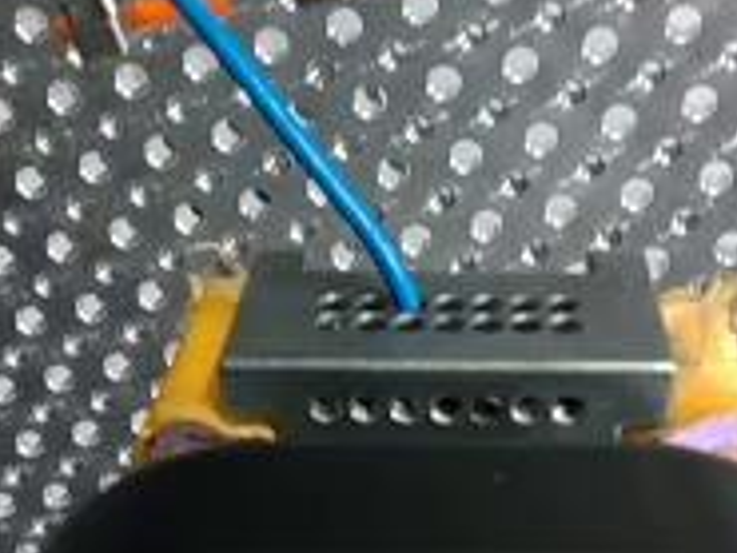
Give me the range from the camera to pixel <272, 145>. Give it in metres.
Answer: 0.325 metres
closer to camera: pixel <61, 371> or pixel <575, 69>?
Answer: Pixel <575, 69>
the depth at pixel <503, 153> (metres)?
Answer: 0.332 metres
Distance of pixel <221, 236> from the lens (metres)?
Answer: 0.340 metres
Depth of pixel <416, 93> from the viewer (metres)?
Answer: 0.329 metres
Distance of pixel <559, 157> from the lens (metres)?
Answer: 0.328 metres
